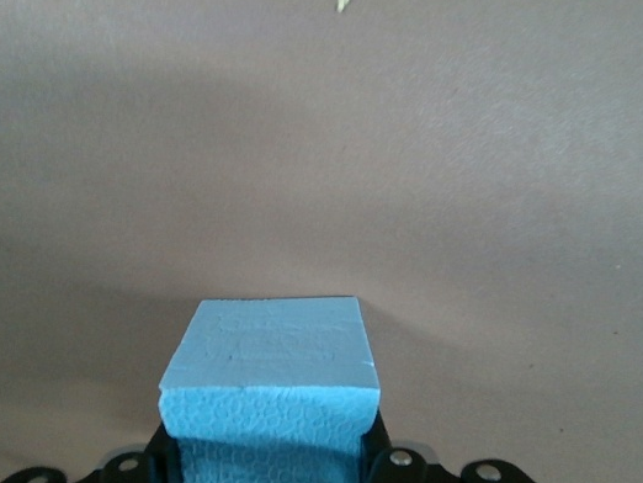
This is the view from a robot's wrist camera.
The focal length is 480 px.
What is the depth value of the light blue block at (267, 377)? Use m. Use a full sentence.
In camera coordinates, the light blue block at (267, 377) has a depth of 0.128 m.

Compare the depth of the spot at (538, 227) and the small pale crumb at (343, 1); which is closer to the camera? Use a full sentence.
Of the two, the spot at (538, 227) and the small pale crumb at (343, 1), the one nearest the camera is the small pale crumb at (343, 1).

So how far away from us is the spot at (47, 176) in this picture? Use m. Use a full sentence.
From where the picture was taken, the spot at (47, 176) is about 0.158 m away.

